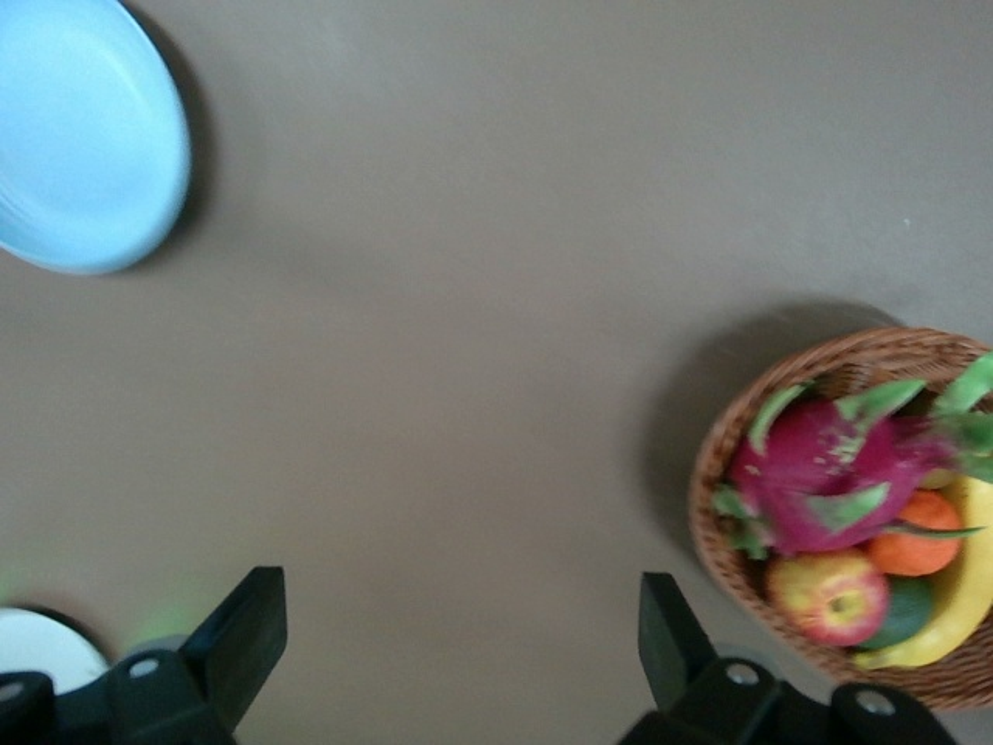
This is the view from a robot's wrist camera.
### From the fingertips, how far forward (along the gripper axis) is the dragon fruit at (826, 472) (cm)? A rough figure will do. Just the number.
20

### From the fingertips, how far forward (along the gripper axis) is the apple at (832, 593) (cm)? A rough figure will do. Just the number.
23

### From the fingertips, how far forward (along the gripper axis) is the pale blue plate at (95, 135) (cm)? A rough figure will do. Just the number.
28

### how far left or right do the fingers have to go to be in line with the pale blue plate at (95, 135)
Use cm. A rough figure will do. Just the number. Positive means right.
-28

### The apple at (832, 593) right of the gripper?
Yes.

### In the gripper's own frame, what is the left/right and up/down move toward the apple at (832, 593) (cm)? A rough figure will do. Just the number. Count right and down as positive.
23, 10

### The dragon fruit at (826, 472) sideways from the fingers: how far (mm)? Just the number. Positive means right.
208

